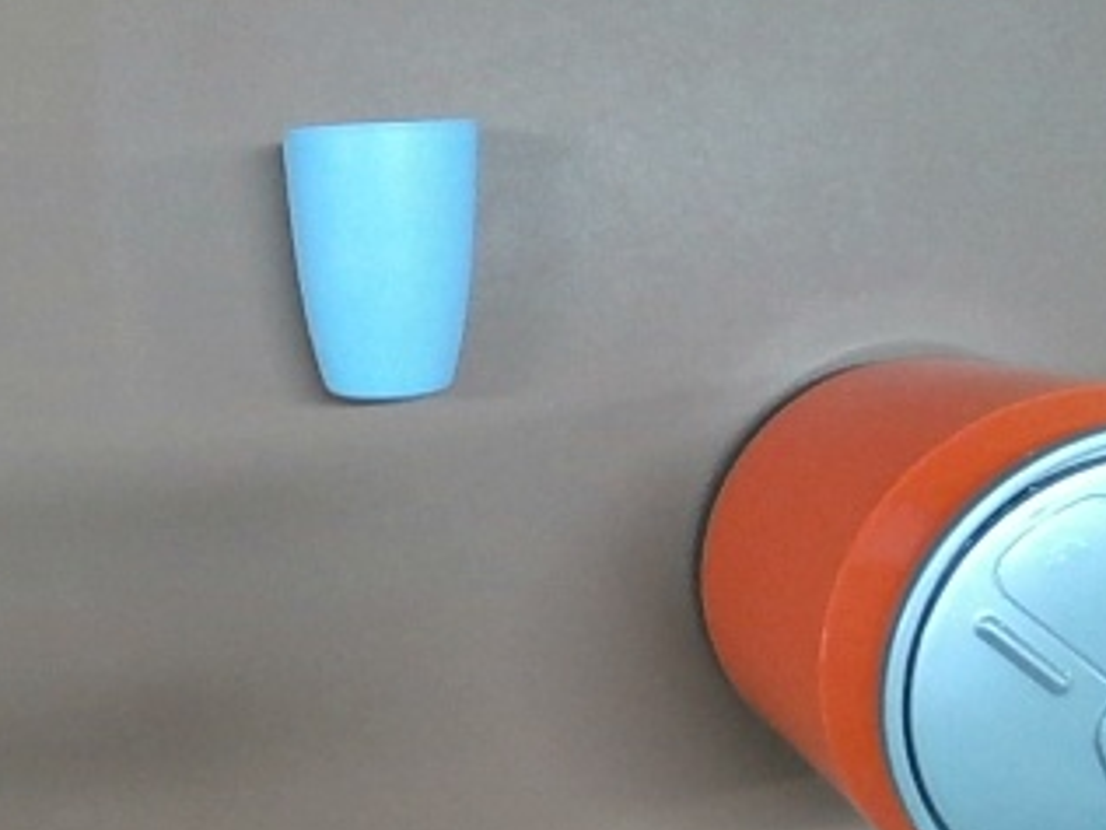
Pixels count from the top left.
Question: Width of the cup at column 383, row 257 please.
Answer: 6.9 cm

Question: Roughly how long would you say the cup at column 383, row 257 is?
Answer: 10.7 cm

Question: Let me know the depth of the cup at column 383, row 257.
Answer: 50.2 cm

